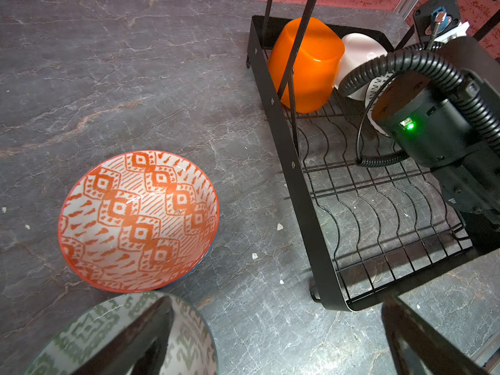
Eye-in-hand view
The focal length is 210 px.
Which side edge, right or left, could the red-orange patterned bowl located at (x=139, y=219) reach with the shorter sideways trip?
left
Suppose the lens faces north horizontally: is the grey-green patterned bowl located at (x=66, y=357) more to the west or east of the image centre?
west
